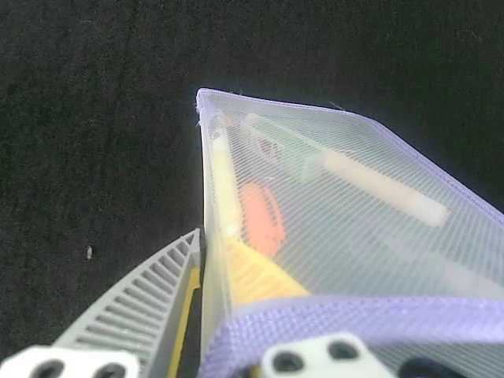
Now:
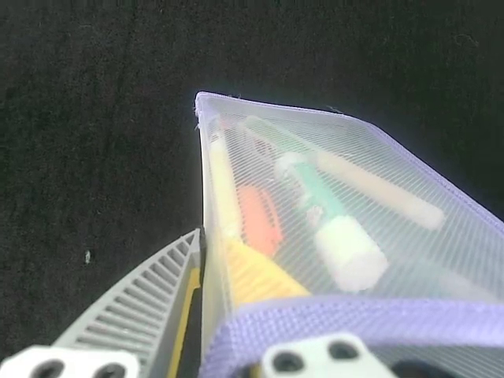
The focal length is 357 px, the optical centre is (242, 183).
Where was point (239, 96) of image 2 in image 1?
[240, 92]
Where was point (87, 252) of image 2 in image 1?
[89, 248]
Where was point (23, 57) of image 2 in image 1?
[24, 52]
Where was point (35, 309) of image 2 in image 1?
[37, 304]
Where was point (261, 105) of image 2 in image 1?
[262, 102]
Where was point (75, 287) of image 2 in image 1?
[77, 282]
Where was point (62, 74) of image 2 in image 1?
[63, 70]
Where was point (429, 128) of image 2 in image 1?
[431, 125]
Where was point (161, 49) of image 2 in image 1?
[162, 44]
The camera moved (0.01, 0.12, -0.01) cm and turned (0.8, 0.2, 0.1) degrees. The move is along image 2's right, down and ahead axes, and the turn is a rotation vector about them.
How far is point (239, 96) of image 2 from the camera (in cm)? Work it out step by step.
In image 1: (240, 92)
Lens distortion: small
Without the rotation = (240, 92) rotated by (-0.8, -0.2, -0.1) degrees = (239, 97)
Parallax in y = 97 − 96 = 1 px, too small to triangulate
Estimated depth ≈ 24.2 cm
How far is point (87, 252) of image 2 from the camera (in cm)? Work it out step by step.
In image 1: (89, 248)
Lens distortion: small
Without the rotation = (89, 248) rotated by (-0.8, -0.2, -0.1) degrees = (87, 254)
Parallax in y = 254 − 252 = 2 px, too small to triangulate
Estimated depth ≈ 24.5 cm
